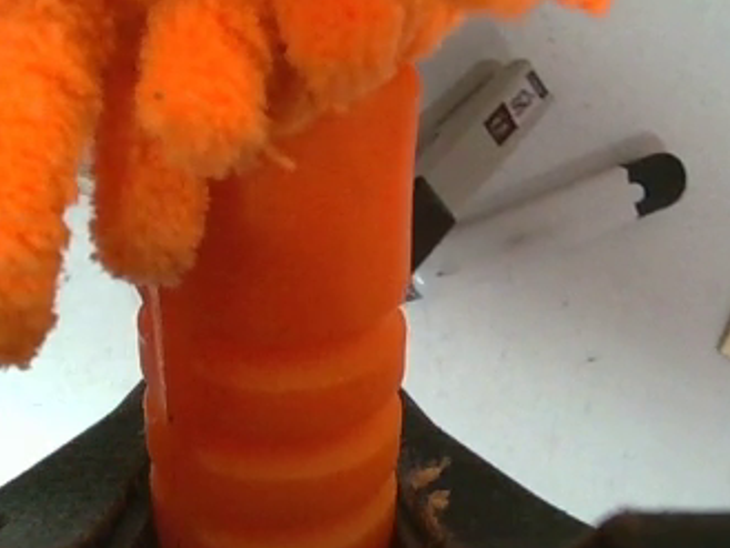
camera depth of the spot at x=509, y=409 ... 44 centimetres
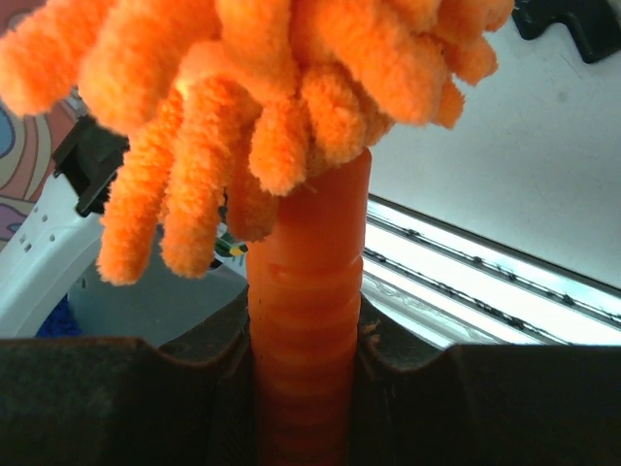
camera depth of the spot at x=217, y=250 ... 42 centimetres
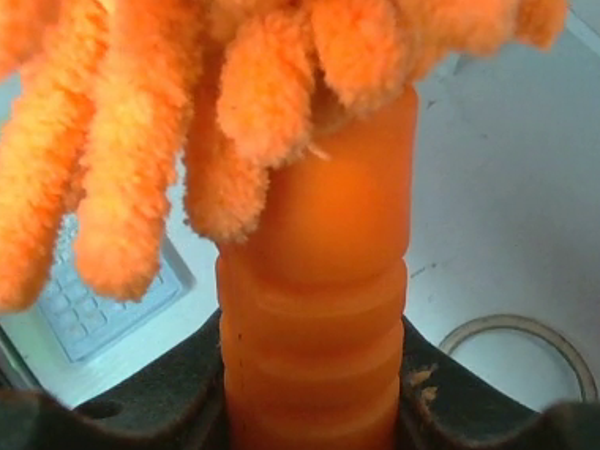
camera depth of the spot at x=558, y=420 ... 3 centimetres
